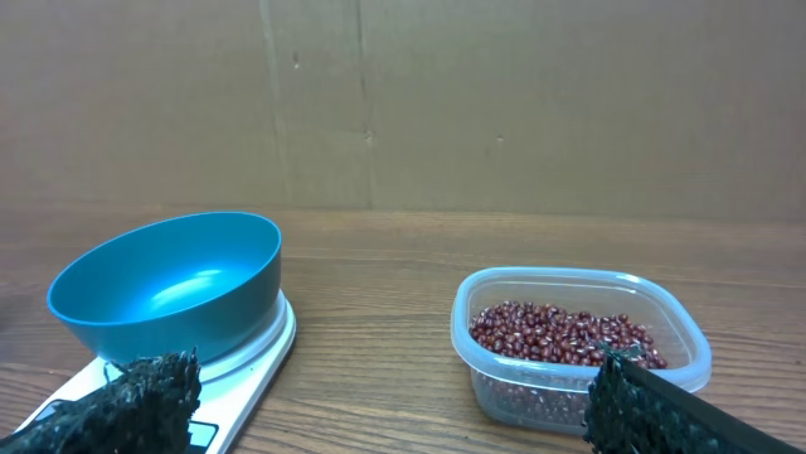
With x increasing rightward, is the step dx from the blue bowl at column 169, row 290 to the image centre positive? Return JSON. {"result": "yes"}
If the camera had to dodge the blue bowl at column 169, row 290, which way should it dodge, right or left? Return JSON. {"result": "right"}
